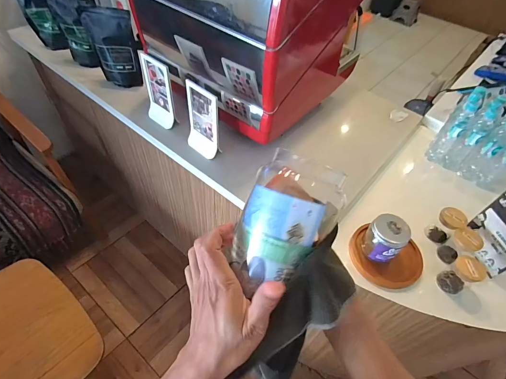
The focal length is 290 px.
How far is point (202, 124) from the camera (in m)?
0.812
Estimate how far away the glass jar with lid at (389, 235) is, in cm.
71.9
